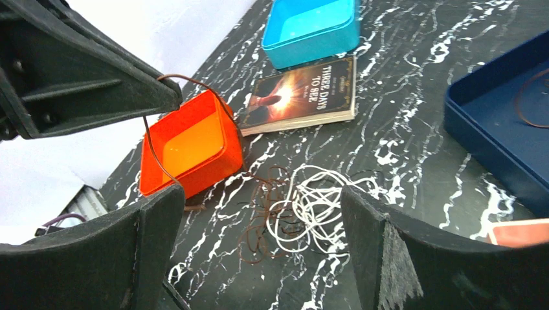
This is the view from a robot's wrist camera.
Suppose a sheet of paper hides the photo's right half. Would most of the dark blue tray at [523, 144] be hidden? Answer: yes
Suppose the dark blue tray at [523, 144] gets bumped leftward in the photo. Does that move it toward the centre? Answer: yes
